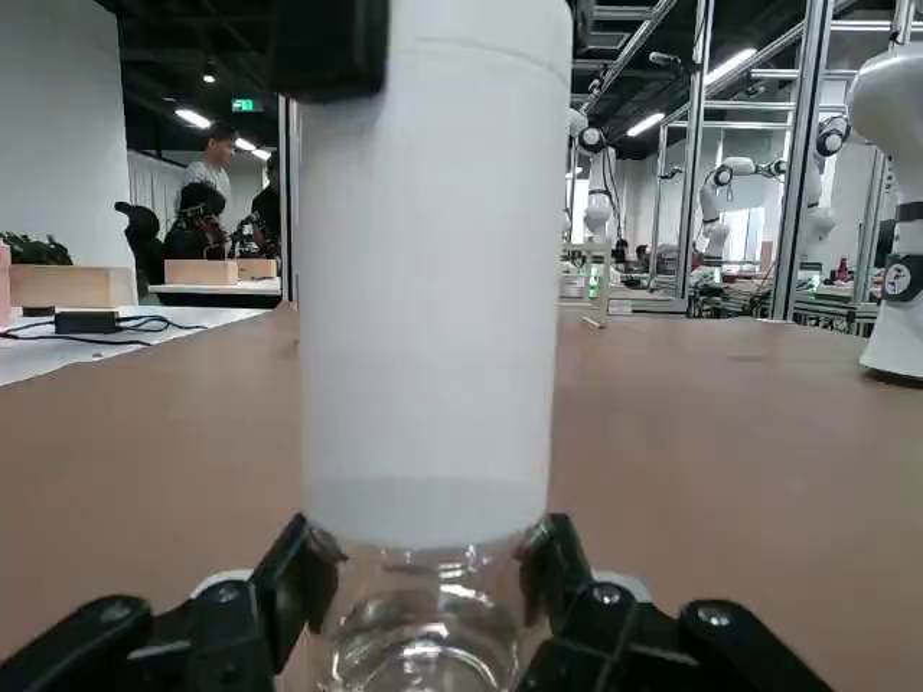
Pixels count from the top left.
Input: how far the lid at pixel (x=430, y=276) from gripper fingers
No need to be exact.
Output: 3in
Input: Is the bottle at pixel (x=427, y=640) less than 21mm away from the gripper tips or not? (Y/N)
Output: N
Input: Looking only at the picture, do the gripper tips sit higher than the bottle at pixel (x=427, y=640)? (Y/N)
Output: Y
